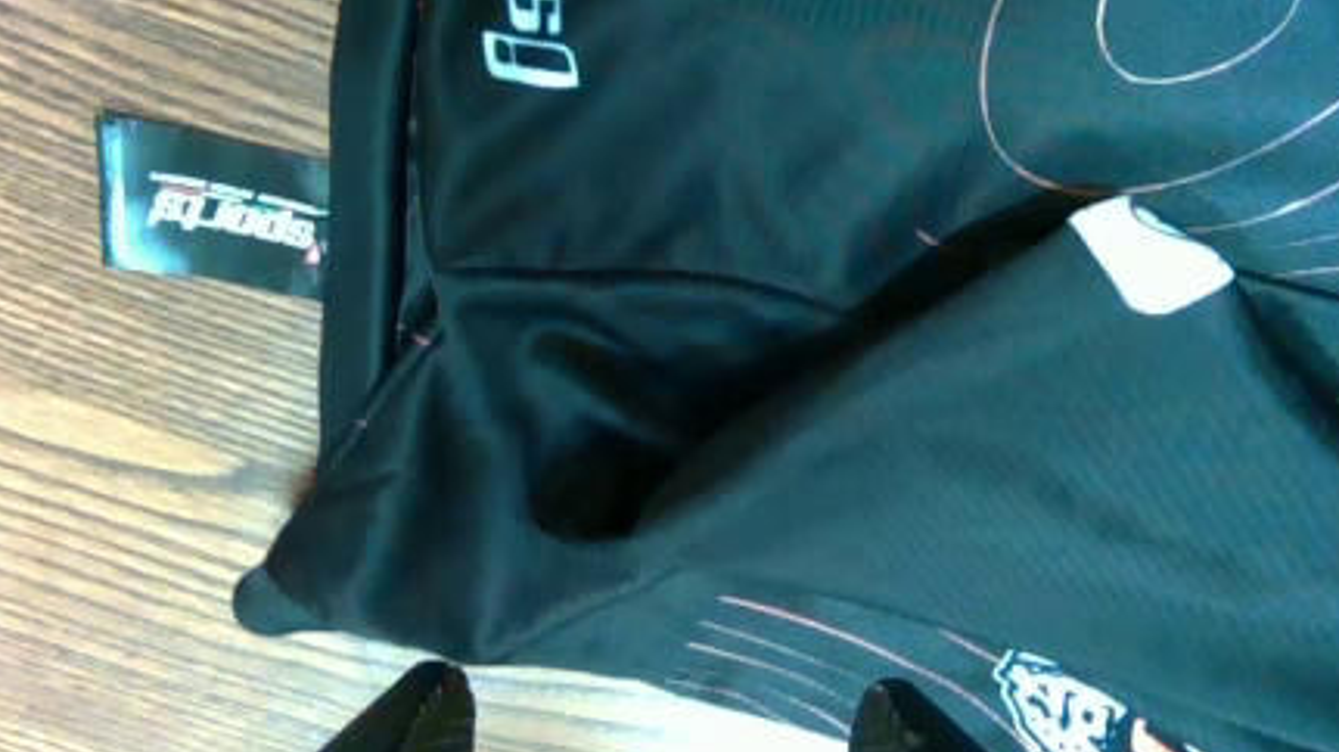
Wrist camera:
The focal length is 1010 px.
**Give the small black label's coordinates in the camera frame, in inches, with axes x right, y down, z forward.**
(-3.4, -1.2, 7.5)

